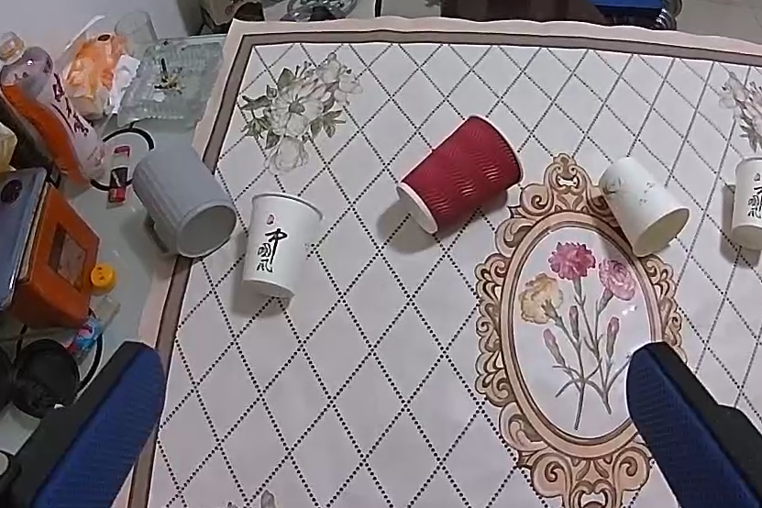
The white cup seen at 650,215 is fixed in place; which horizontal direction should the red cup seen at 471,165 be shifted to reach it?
right
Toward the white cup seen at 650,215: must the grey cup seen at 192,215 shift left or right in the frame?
right
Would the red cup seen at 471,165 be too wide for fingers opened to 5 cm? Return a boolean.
True
